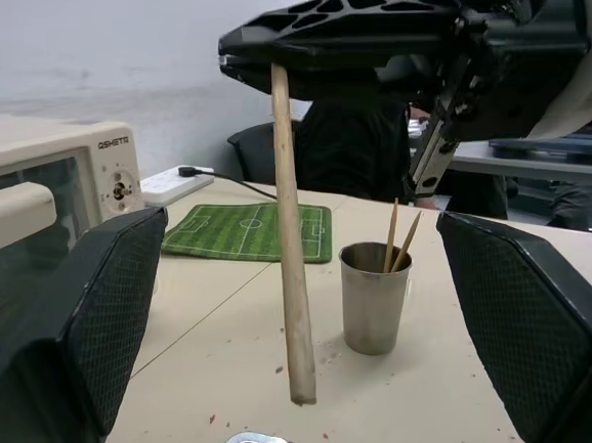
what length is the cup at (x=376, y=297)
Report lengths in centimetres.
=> 9.9
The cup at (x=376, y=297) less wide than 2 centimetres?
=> no
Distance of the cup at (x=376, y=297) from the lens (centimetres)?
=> 33.0
